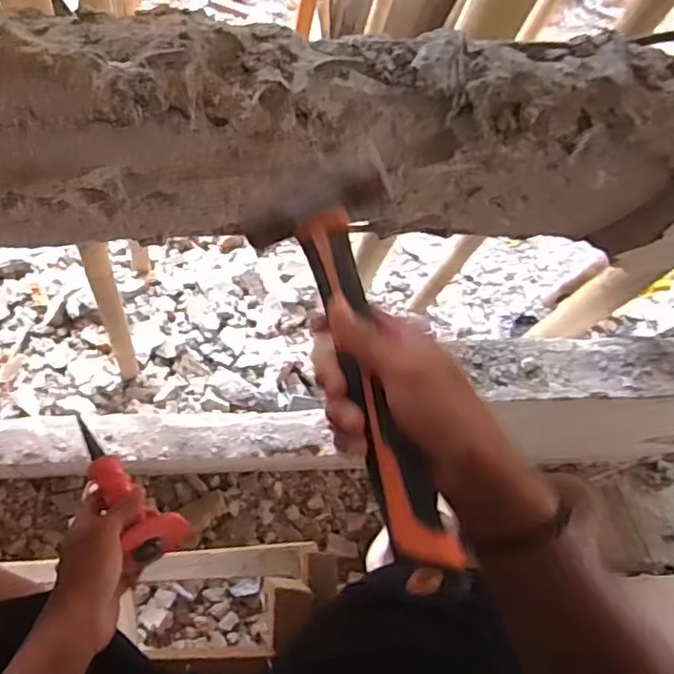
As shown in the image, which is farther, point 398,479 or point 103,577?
point 103,577

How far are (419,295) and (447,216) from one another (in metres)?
1.767

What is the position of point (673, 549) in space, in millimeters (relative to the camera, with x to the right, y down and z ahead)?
(1033, 676, 2179)

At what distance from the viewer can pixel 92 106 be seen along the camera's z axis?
16.95 inches

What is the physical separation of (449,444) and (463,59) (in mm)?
330

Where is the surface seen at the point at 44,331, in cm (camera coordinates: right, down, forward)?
(-100.0, -1.9, 194.8)

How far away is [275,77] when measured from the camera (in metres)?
0.479

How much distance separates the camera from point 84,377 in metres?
1.866

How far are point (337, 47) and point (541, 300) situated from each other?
2201 millimetres

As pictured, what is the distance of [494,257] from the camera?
8.655ft

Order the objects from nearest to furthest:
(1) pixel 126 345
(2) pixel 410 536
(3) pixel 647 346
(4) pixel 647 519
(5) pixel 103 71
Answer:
(2) pixel 410 536 < (5) pixel 103 71 < (3) pixel 647 346 < (1) pixel 126 345 < (4) pixel 647 519

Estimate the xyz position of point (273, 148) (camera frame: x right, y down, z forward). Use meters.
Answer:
(-0.055, -0.155, 0.505)

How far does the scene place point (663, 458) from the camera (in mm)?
2229

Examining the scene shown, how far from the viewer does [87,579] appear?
0.436 meters

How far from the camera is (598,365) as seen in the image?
4.621 feet

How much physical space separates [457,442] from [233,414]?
161.4cm

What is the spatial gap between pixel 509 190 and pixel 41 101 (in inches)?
16.70

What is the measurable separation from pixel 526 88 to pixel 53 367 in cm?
176.9

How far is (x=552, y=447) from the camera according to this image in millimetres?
2226

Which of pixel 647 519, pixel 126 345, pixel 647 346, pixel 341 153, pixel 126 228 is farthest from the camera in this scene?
pixel 647 519

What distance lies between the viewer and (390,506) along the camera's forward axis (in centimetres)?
35.0

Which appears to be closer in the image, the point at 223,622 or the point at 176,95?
the point at 176,95

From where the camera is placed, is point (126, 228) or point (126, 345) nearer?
point (126, 228)
